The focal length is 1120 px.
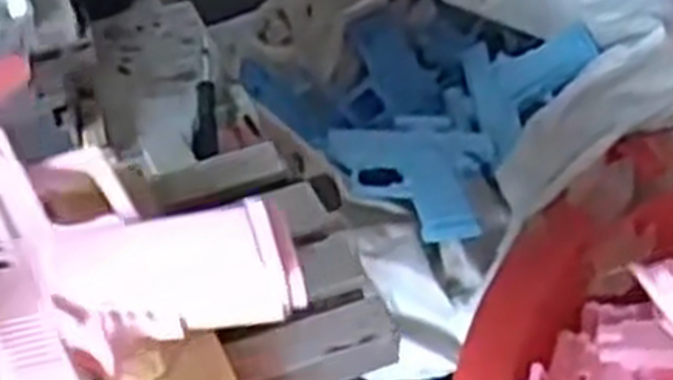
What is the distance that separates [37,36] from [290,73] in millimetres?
580

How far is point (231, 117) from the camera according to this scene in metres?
0.608

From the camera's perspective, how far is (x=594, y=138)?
82.8 cm

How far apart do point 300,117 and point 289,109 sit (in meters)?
0.011

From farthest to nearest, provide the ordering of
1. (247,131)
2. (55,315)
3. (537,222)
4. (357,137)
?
(357,137) → (537,222) → (247,131) → (55,315)

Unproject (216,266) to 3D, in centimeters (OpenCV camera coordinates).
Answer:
(-4.0, 2.5, 36.6)

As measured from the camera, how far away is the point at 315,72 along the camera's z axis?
3.025 feet

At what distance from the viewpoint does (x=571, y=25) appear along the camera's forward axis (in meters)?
0.911

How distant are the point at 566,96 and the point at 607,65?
3.7 cm

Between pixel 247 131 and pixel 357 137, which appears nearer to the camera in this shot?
pixel 247 131

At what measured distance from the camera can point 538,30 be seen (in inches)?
36.32

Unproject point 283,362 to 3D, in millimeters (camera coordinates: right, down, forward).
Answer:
(-20, 63, 407)

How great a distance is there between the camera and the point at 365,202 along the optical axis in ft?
2.818

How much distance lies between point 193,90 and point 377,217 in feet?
0.908

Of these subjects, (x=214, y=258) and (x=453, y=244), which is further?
(x=453, y=244)

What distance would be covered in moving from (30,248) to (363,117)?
56.2 cm

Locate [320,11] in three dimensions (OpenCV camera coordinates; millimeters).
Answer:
(-14, -147, 927)

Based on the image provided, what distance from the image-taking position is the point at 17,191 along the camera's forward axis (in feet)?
1.276

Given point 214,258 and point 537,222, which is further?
point 537,222

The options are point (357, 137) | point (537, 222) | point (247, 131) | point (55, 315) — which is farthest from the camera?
point (357, 137)

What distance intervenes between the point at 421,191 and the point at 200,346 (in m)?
0.476

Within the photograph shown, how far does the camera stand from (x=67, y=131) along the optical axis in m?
0.570

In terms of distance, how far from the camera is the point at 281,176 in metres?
0.482
